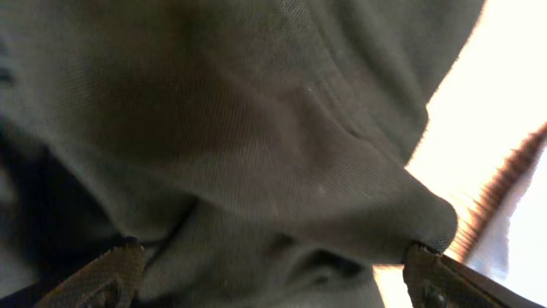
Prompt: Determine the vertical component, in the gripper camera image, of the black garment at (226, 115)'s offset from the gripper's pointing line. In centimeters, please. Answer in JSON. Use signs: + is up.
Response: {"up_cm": 4.2}

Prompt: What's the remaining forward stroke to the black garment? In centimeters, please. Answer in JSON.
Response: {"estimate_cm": 2.3}

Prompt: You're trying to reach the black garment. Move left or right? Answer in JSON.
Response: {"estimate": "left"}

